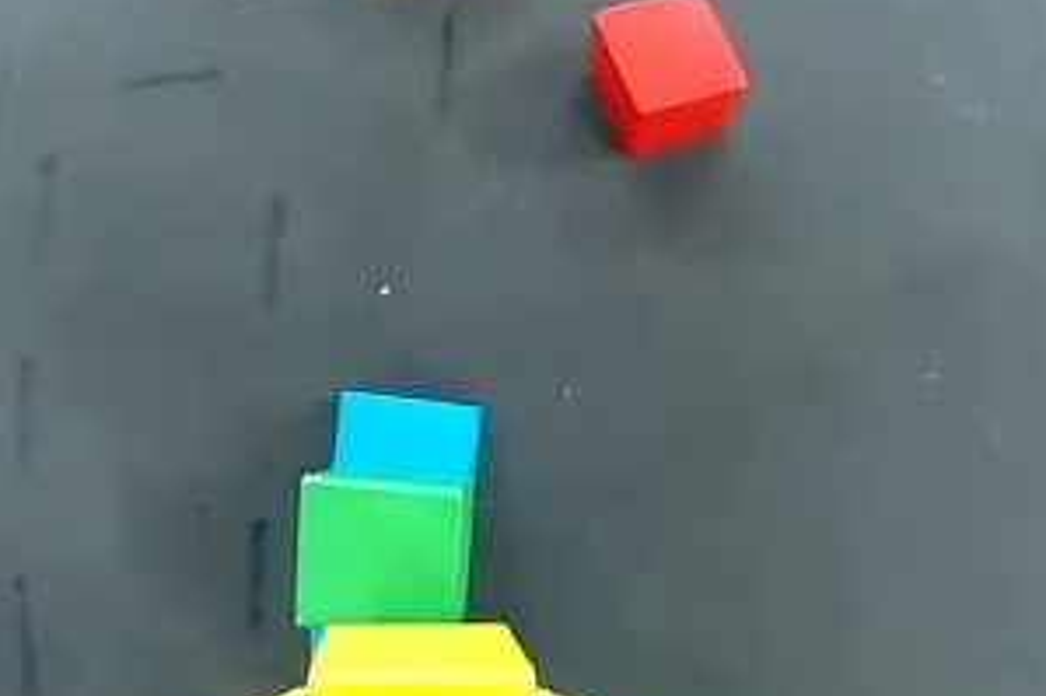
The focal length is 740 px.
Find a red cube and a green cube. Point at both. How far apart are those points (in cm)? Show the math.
Red cube: pixel (669, 71), depth ≈ 15.3 cm
Green cube: pixel (379, 543), depth ≈ 13.2 cm
Offset across the image ≈ 12.4 cm
Depth offset = 15.3 − 13.2 = 2.1 cm
Total distance = √(offset across the image² + depth offset²) = √(12.4² + 2.1²) = 12.6 cm
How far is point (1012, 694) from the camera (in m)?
0.162
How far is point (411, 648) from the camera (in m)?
0.110
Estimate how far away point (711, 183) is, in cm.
18.1
